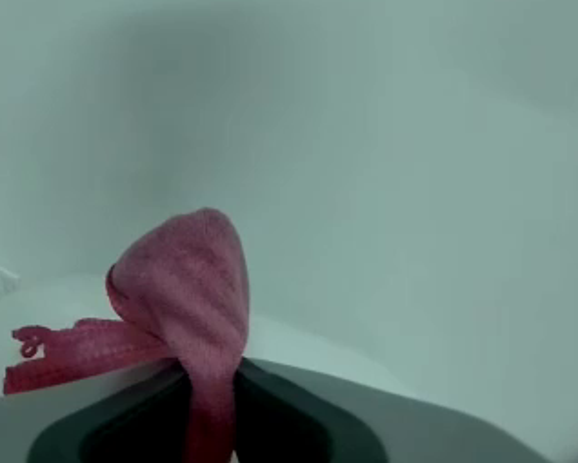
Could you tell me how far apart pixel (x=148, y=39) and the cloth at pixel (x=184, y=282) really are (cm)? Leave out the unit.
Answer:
29.6
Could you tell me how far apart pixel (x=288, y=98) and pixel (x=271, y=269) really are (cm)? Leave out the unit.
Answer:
19.2
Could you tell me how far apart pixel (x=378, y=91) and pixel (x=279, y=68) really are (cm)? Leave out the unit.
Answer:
9.8
